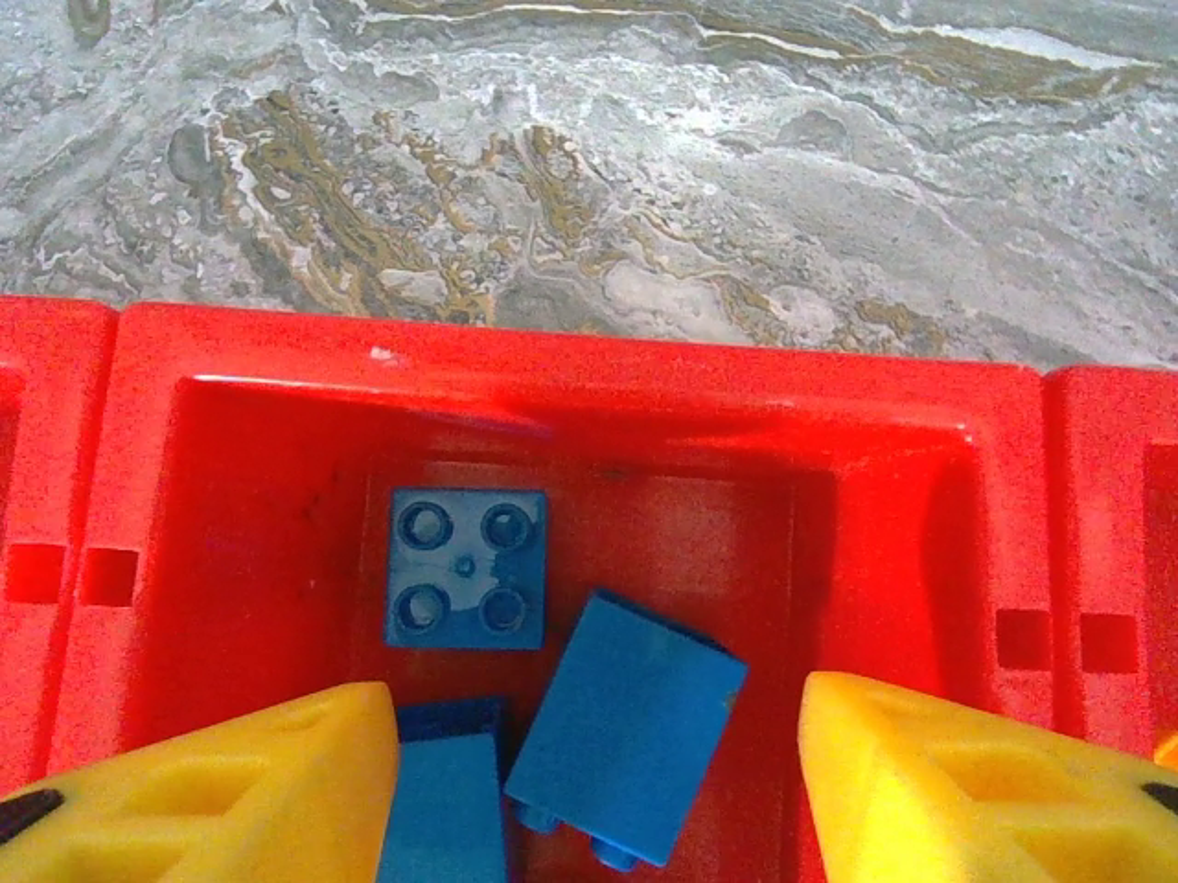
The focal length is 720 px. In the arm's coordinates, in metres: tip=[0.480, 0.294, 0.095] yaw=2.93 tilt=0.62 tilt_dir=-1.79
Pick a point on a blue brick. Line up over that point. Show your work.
Blue brick: at (444, 836)
Spot straight below the gripper: (598, 675)
Gap right in the picture ≈ -0.028 m
Gap up in the picture ≈ -0.027 m
Picture right, in the arm's axes = (cos(yaw), sin(yaw)) = (cos(2.93), sin(2.93)) = (-0.978, 0.210)
Picture up, in the arm's axes = (-sin(yaw), cos(yaw)) = (-0.210, -0.978)
Move = gap right × picture right + gap up × picture up = -0.028 × (-0.978, 0.210) + (-0.027) × (-0.210, -0.978) = (0.033, 0.021) m
Target = tip + move = (0.480, 0.294) + (0.033, 0.021) = (0.513, 0.315) m
Length of the move = √(0.033² + 0.021²) = 0.039 m
Lined up to begin with (within 0.02 m)? 0.039 ≥ 0.02, so no
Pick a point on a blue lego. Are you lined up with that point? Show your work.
Blue lego: at (623, 736)
Spot straight below the gripper: (598, 675)
Gap right in the picture ≈ 0.003 m
Gap up in the picture ≈ -0.012 m
Picture right, in the arm's axes = (cos(yaw), sin(yaw)) = (cos(2.93), sin(2.93)) = (-0.978, 0.210)
Picture up, in the arm's axes = (-sin(yaw), cos(yaw)) = (-0.210, -0.978)
Move = gap right × picture right + gap up × picture up = 0.003 × (-0.978, 0.210) + (-0.012) × (-0.210, -0.978) = (0.000, 0.012) m
Target = tip + move = (0.480, 0.294) + (0.000, 0.012) = (0.480, 0.306) m
Length of the move = √(0.000² + 0.012²) = 0.012 m
Lined up (within 0.02 m)? 0.012 < 0.02, so yes
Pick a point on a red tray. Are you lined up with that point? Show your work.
Red tray: at (823, 510)
Spot straight below the gripper: (598, 675)
Gap right in the picture ≈ 0.046 m
Gap up in the picture ≈ 0.029 m
Picture right, in the arm's axes = (cos(yaw), sin(yaw)) = (cos(2.93), sin(2.93)) = (-0.978, 0.210)
Picture up, in the arm's axes = (-sin(yaw), cos(yaw)) = (-0.210, -0.978)
Move = gap right × picture right + gap up × picture up = 0.046 × (-0.978, 0.210) + 0.029 × (-0.210, -0.978) = (-0.051, -0.019) m
Target = tip + move = (0.480, 0.294) + (-0.051, -0.019) = (0.429, 0.275) m
Length of the move = √((-0.051)² + (-0.019)²) = 0.054 m
Lined up (within 0.02 m)? 0.054 ≥ 0.02, so no
